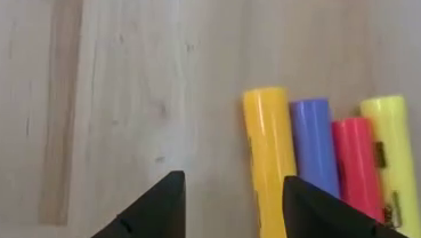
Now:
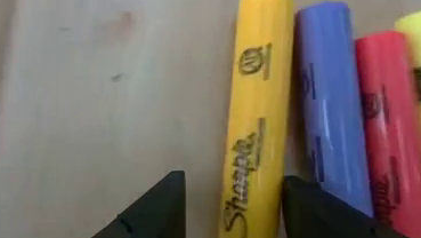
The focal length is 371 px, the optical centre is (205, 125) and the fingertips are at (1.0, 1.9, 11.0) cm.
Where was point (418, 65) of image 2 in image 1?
[378, 140]
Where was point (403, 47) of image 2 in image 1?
[366, 126]
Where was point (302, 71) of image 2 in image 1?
[297, 147]
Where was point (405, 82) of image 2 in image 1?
[369, 155]
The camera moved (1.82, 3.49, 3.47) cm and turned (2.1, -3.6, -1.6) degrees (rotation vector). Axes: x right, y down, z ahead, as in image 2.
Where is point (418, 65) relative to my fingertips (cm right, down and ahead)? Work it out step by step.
In image 1: (378, 140)
Lens distortion: small
Without the rotation = (378, 140) rotated by (-2.1, 3.6, 1.6) degrees = (407, 160)
Shift in y = 160 - 65 = 95 px
Pixels from centre = 160 - 125 = 35 px
Depth = (focal length * move down - pixels from centre * move ahead) / shift = (371 * 3.49 - 35 * 3.47) / 95 = (1294.79 - 121.45) / 95 = 1173.34 / 95 = 12.4 cm
Right of the camera = (x - centre x) * depth / focal length = (418 - 205) * 12.4 / 371 = 7.1 cm
Down from the camera = (y - centre y) * depth / focal length = (65 - 125) * 12.4 / 371 = -2.0 cm
From the fingertips = (right, down, depth) - fingertips = (7.1, -2.0, 12.4) - (1.0, 1.9, 11.0) = (6.1, -3.9, 1.4) cm
Would closing now pinch that exact spot? no
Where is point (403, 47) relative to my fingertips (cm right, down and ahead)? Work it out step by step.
In image 1: (366, 126)
Lens distortion: small
Without the rotation = (366, 126) rotated by (-2.1, 3.6, 1.6) degrees = (394, 145)
Shift in y = 145 - 47 = 98 px
Pixels from centre = 145 - 125 = 20 px
Depth = (focal length * move down - pixels from centre * move ahead) / shift = (371 * 3.49 - 20 * 3.47) / 98 = (1294.79 - 69.4) / 98 = 1225.39 / 98 = 12.5 cm
Right of the camera = (x - centre x) * depth / focal length = (403 - 205) * 12.5 / 371 = 6.7 cm
Down from the camera = (y - centre y) * depth / focal length = (47 - 125) * 12.5 / 371 = -2.6 cm
From the fingertips = (right, down, depth) - fingertips = (6.7, -2.6, 12.5) - (1.0, 1.9, 11.0) = (5.7, -4.5, 1.5) cm
Would closing now pinch that exact spot? no
